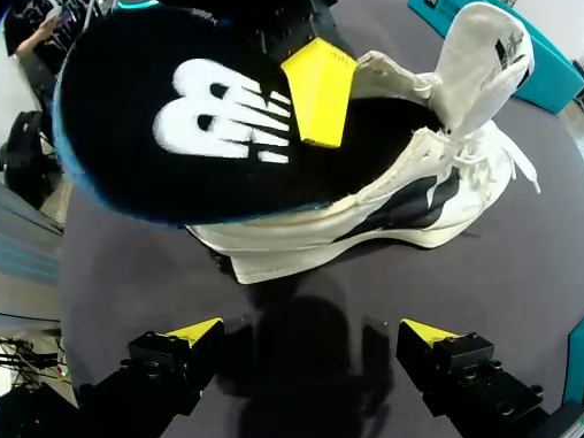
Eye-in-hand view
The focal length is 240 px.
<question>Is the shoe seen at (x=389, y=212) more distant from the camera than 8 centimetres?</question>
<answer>yes</answer>
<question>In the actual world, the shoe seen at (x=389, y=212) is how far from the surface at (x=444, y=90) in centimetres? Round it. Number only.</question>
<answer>7</answer>
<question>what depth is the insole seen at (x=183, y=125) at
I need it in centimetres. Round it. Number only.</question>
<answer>5</answer>
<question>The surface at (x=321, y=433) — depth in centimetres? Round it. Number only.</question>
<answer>13</answer>
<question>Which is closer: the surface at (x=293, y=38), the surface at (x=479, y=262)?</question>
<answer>surface at (x=293, y=38)</answer>
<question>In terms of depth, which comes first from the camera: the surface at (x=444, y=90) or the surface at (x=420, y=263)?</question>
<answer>surface at (x=444, y=90)</answer>
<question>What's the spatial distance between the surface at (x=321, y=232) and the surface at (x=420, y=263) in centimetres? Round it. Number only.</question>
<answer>11</answer>
